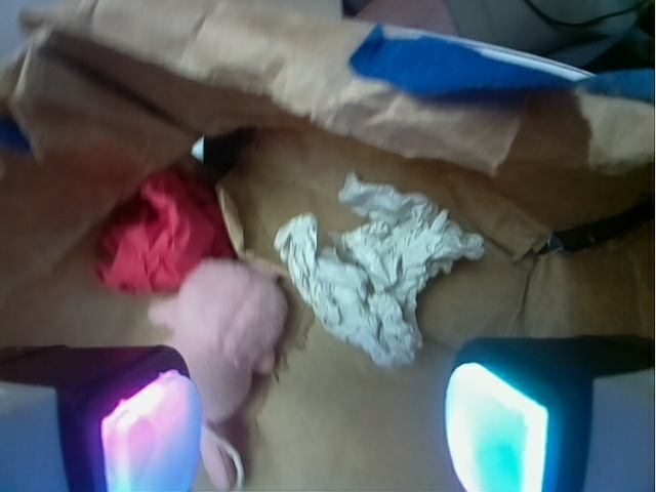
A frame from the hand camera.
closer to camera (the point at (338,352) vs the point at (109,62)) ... the point at (109,62)
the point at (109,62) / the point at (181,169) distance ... 6 cm
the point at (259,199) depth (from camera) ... 17 cm
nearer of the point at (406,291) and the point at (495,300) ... the point at (406,291)
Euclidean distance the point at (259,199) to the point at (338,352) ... 8 cm
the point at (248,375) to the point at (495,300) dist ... 11 cm
